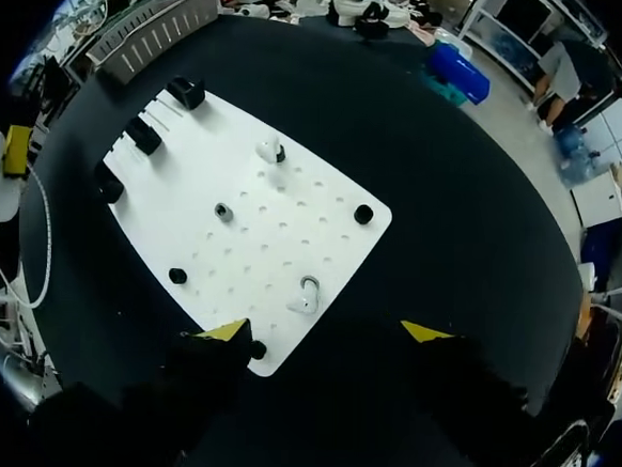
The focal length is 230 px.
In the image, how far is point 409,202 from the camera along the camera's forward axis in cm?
17.2

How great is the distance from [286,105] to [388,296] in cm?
19.2

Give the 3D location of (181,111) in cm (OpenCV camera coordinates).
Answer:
(-13.9, -12.9, 18.4)

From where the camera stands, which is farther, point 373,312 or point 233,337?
point 373,312

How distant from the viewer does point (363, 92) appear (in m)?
0.20

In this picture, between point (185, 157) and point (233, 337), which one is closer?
point (233, 337)

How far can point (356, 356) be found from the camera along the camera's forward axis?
0.15 m

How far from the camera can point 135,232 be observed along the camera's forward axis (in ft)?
0.53

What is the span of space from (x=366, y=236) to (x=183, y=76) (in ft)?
0.99

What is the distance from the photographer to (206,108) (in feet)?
0.60

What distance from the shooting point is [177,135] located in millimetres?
178

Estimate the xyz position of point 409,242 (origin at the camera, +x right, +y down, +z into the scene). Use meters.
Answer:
(0.077, 0.006, 0.165)

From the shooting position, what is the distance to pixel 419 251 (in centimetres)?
16.4

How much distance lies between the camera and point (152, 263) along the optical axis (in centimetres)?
15.5

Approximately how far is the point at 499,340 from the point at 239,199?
0.901ft

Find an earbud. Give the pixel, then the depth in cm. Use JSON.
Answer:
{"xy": [305, 296], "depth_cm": 14.8}

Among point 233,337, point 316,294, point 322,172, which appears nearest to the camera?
point 233,337

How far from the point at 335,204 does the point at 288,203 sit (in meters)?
0.03

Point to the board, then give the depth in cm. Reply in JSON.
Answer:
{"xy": [298, 222], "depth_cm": 16.1}
